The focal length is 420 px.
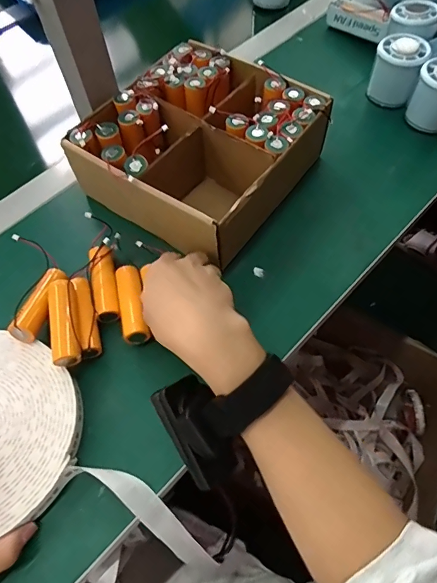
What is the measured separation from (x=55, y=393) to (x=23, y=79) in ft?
8.287

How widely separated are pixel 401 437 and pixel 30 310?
2.404ft

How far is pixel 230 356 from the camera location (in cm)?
25.7

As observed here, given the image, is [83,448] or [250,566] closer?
[83,448]

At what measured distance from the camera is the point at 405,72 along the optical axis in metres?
0.465

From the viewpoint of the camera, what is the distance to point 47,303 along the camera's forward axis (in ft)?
1.154

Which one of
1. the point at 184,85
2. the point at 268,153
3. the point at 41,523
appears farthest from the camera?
the point at 184,85

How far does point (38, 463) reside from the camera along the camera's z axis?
30.1 centimetres

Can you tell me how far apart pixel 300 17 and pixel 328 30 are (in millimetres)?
48

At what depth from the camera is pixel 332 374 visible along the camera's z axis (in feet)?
2.875

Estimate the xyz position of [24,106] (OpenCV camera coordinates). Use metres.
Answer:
(-1.158, -1.105, 2.486)

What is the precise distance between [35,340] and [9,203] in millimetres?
190

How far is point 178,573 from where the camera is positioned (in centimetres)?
44.2

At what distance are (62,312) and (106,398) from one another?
0.262ft

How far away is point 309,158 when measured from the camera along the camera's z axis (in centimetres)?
43.5

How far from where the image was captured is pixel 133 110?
1.328 feet

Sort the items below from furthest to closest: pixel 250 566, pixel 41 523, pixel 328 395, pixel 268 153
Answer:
pixel 328 395
pixel 250 566
pixel 268 153
pixel 41 523

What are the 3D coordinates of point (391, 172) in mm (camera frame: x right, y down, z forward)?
(190, -130, 457)

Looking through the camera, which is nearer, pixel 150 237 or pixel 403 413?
pixel 150 237

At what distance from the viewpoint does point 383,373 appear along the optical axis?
841 mm

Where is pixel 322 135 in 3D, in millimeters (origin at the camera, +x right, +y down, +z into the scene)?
(107, -161, 428)

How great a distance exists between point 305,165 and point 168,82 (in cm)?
16.3
